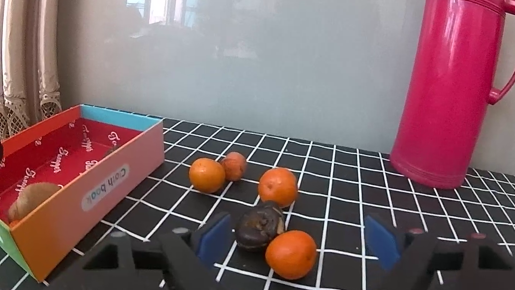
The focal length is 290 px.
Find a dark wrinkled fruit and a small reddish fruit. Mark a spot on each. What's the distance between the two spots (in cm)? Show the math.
Dark wrinkled fruit: pixel (259, 229), depth ~ 23.5 cm
Small reddish fruit: pixel (234, 165), depth ~ 32.7 cm
Offset across the image ~ 6.5 cm
Depth offset = 32.7 - 23.5 = 9.2 cm
Total distance = sqrt(offset across the image**2 + depth offset**2) = sqrt(6.5**2 + 9.2**2) = 11.3 cm
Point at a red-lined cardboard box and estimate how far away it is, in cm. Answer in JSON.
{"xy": [126, 169], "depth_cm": 26.3}
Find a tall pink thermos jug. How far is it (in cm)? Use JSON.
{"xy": [456, 70], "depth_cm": 33.7}
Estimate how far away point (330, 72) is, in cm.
47.0
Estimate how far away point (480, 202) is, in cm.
36.4
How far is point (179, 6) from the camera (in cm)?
45.1
